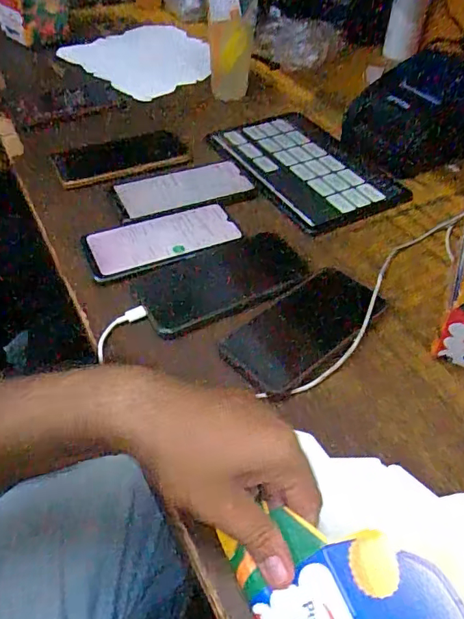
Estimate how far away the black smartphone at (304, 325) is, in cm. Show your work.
Opposite edges: (241, 377), (366, 286)
Actual size parallel to the image plane ≈ 14.3 cm
Size in the image = √((366 − 241)² + (377 − 286)²) = 155 px
Focal length ≈ 480 px
Distance = focal length × actual size / size in the image = 480 × 14.3 / 155 = 44.3 cm
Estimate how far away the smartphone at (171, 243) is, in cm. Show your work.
Opposite edges: (89, 260), (232, 221)
Actual size parallel to the image plane ≈ 15.9 cm
Size in the image = √((232 − 89)² + (260 − 221)²) = 148 px
Distance = focal length × actual size / size in the image = 480 × 15.9 / 148 = 51.6 cm
